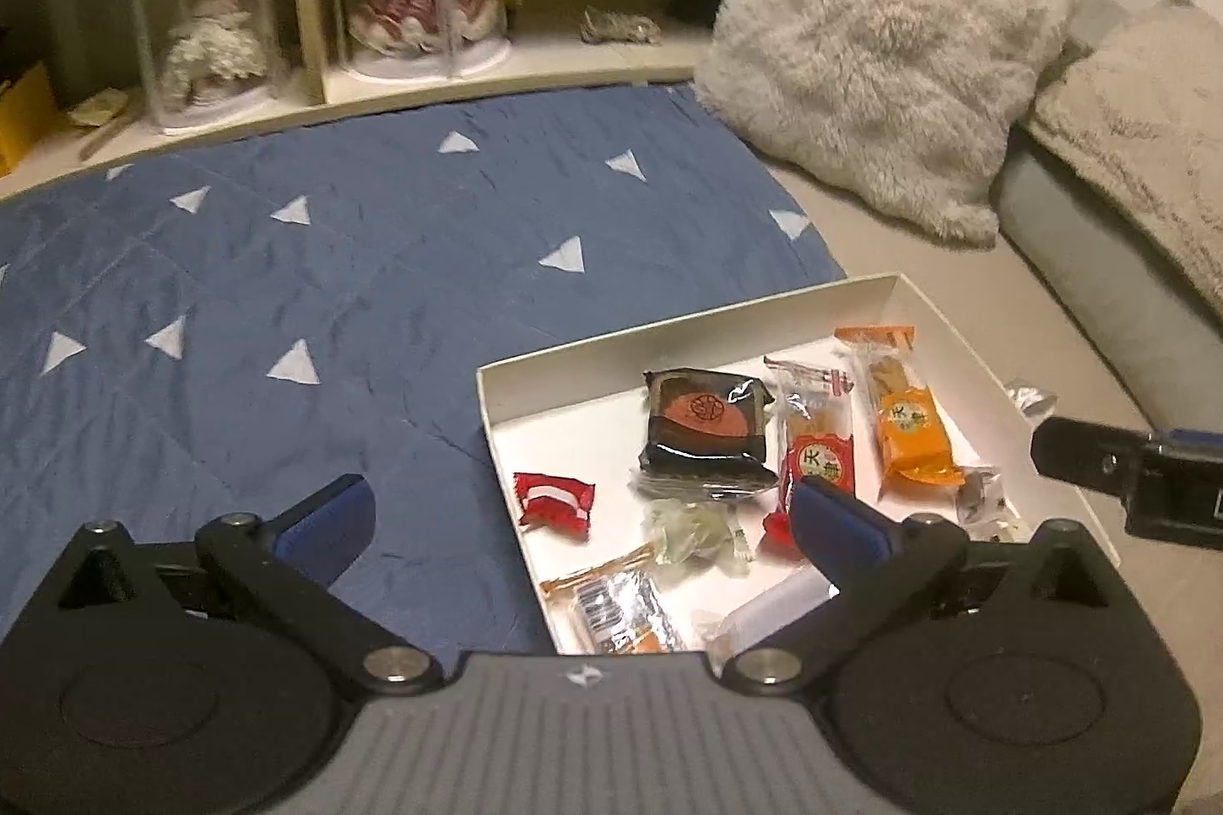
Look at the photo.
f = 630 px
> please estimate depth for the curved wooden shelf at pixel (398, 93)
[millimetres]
596 mm
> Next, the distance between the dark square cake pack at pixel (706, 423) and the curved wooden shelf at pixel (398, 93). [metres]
0.466 m
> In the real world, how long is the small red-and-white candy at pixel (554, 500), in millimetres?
40 mm
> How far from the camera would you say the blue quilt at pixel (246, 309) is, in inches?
16.0 in
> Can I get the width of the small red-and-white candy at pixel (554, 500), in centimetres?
2.8 cm
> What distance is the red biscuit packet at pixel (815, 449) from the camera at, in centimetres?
34.0 cm
